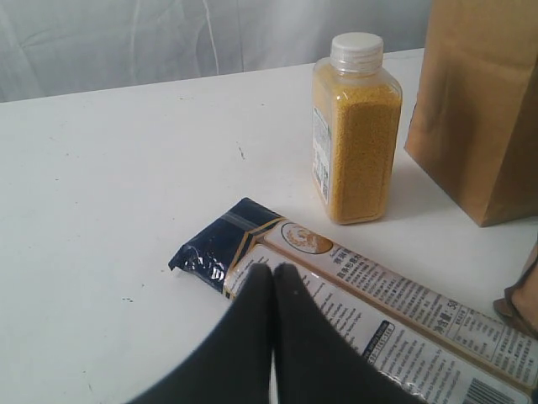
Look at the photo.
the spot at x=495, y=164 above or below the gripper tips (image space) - Above.
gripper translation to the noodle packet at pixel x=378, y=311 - Right 7.0 cm, down 9.9 cm, forward 12.0 cm.
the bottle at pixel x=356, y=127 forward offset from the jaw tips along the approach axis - 20.5 cm.
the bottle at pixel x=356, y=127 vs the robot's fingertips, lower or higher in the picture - Higher.
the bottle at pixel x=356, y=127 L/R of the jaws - Right.
